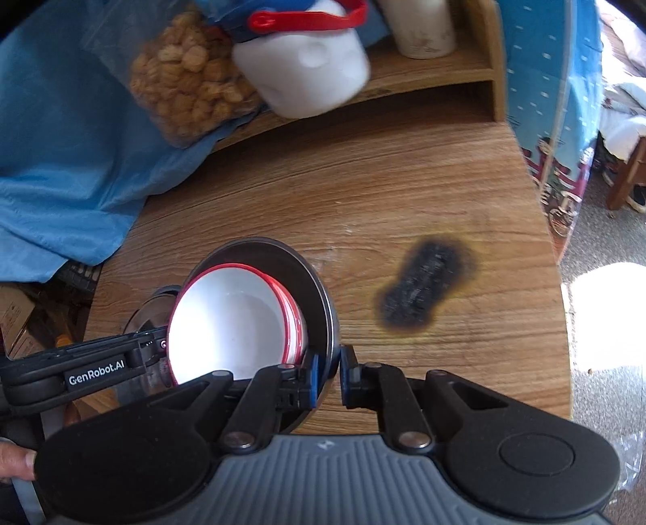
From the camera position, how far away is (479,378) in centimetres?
17.9

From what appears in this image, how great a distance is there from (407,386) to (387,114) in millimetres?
334

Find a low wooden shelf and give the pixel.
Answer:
[436, 77]

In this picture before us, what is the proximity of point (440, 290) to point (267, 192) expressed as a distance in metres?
0.235

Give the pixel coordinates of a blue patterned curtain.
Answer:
[566, 101]

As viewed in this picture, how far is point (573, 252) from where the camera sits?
78.7 centimetres

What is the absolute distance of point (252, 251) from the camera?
6.36 inches

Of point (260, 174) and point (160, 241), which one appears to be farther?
point (160, 241)

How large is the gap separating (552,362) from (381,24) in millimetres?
341

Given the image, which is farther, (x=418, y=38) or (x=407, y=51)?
(x=407, y=51)

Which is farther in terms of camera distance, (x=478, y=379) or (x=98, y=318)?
(x=98, y=318)

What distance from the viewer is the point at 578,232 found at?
2.618 ft

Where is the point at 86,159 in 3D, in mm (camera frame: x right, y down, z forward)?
(-429, -214, 372)

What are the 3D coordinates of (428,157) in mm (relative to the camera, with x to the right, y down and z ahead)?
(102, -121, 268)

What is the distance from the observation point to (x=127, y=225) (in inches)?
19.34

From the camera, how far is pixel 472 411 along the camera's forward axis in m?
0.061

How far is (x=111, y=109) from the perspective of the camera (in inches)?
12.95

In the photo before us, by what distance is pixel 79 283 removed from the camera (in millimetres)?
466

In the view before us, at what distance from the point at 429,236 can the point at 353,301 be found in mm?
83
